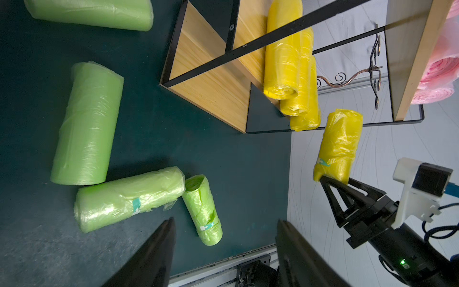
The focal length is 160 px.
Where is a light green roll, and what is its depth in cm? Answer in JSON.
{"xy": [86, 132], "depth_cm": 19.0}
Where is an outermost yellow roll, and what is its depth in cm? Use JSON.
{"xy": [345, 123], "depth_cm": 28.8}
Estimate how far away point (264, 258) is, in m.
0.542
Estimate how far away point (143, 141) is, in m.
0.277
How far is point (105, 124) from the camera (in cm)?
20.5
